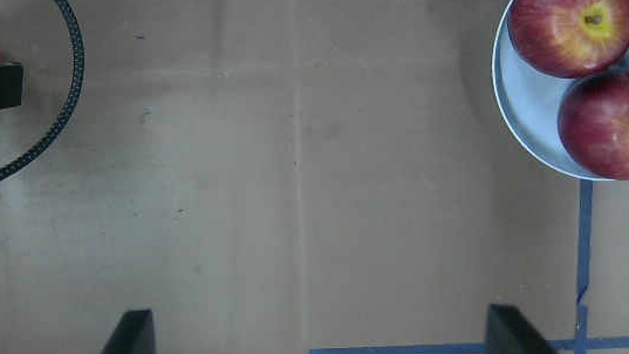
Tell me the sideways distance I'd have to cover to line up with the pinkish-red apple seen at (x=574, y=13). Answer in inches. 7.0 inches to the right
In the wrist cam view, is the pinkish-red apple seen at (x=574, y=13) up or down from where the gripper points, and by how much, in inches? 4.3 inches up
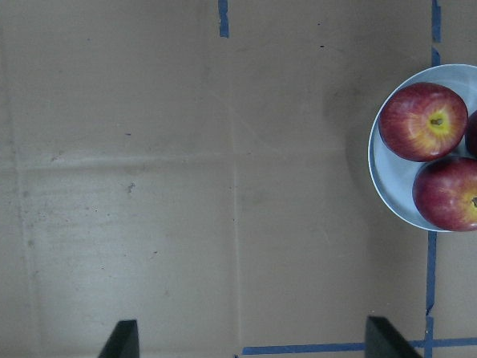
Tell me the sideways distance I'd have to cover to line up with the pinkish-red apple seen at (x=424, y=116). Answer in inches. 7.0 inches to the right
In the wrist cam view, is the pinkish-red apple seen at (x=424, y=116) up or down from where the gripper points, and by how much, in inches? 4.3 inches up
